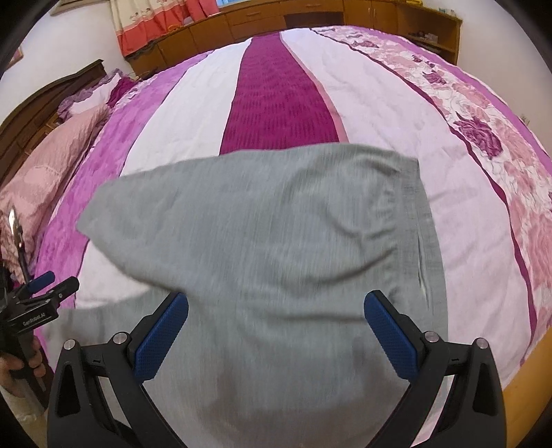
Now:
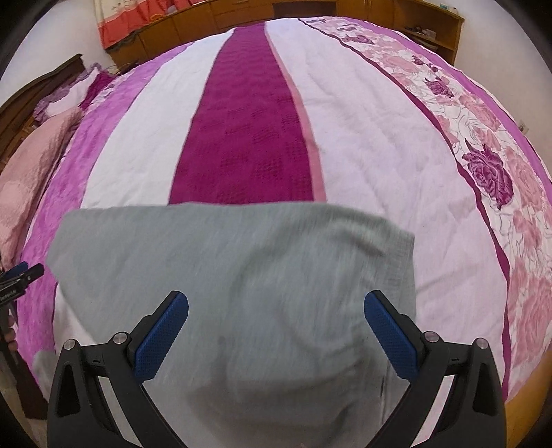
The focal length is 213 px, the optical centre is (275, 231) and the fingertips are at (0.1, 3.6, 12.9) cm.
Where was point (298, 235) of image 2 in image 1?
[332, 164]
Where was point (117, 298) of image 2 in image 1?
[162, 232]
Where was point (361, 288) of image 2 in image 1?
[384, 195]
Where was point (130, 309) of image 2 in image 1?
[176, 238]
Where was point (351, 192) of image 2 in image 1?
[367, 140]
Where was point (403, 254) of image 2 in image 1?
[412, 171]
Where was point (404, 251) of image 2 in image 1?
[412, 168]
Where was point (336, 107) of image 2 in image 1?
[350, 91]
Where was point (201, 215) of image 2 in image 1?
[251, 157]
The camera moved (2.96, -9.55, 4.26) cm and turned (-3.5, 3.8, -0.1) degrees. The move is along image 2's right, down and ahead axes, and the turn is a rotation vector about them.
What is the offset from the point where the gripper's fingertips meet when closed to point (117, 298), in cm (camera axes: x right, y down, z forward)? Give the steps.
Same point in image 1: (162, 232)
Lens distortion: too large to triangulate
Depth by eye ≈ 19.4 cm
Right of the camera ≈ -19.1 cm
Down from the camera ≈ 8.2 cm
From the fingertips = (right, down, depth) - fingertips = (-19.1, 8.2, 19.4) - (0.1, 3.6, 12.9) = (-19.2, 4.6, 6.5) cm
Would closing now pinch that exact spot? no
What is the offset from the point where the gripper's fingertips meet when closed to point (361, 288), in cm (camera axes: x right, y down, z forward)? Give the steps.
Same point in image 1: (384, 195)
Lens distortion: too large to triangulate
Depth by eye ≈ 15.8 cm
Right of the camera ≈ 6.9 cm
Down from the camera ≈ 4.6 cm
From the fingertips = (right, down, depth) - fingertips = (6.9, 4.6, 15.8) - (0.1, 3.6, 12.9) = (6.8, 1.0, 2.9) cm
Would closing now pinch that exact spot? no
